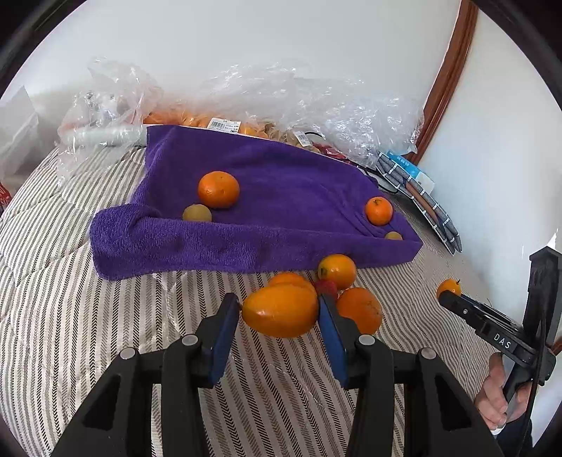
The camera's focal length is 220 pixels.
Judged by distance to the camera, the large oval orange fruit @ (x=281, y=311) versus the folded purple terry towel @ (x=281, y=197) is closer.
The answer for where the large oval orange fruit @ (x=281, y=311) is vertically in the image relative to the folded purple terry towel @ (x=281, y=197) is down.
